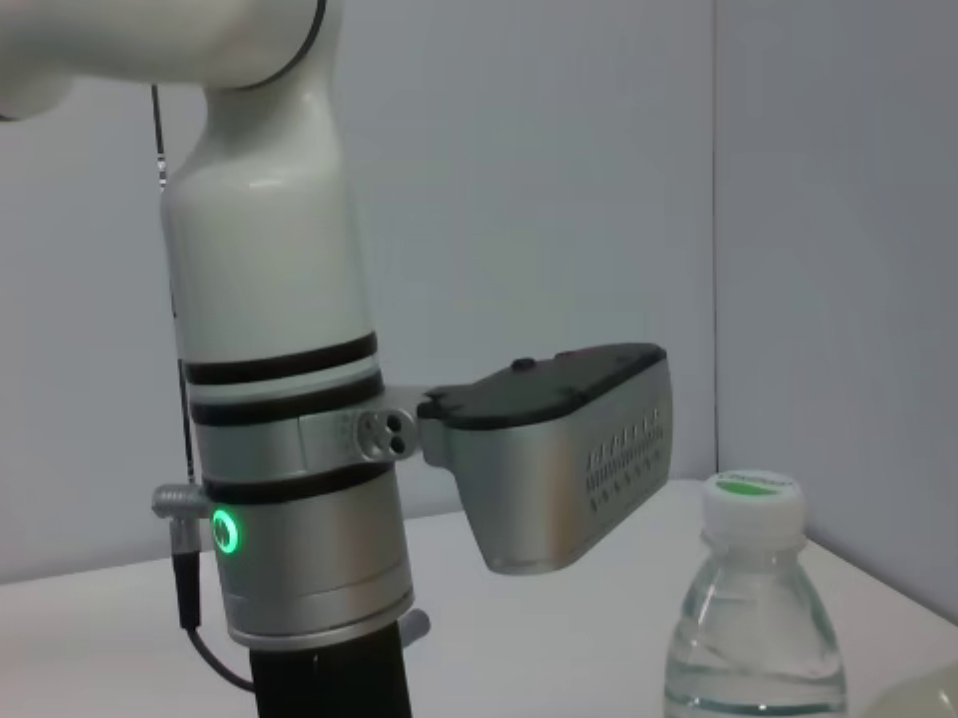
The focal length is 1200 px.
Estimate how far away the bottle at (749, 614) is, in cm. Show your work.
Actual size ≈ 4.6 cm
Endpoints: (681, 614), (827, 614)
Size in the image = 827 - 681 = 146 px
Depth = focal length × actual size / size in the image = 1200 × 4.6 / 146 = 37.8 cm
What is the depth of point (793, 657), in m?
0.39
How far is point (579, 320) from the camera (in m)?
0.90
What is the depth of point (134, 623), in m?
0.73
